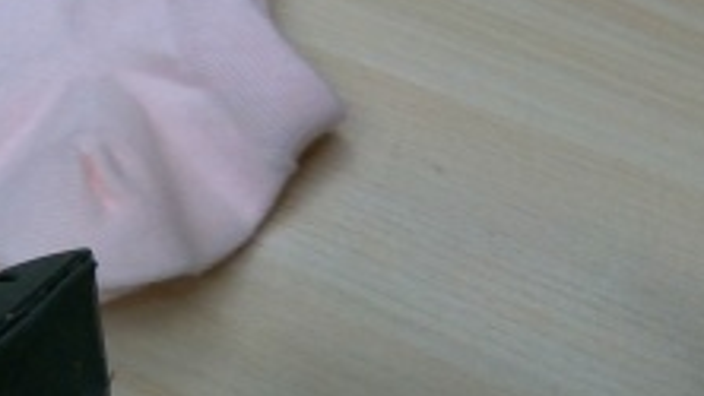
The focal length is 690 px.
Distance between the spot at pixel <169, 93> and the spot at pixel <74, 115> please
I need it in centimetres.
1.9 cm.
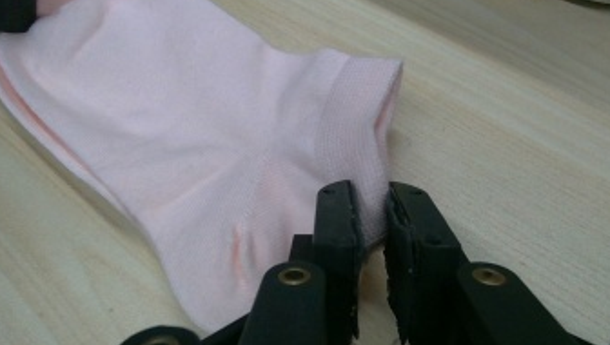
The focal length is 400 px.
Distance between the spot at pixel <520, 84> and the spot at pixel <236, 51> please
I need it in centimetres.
10.7 cm.
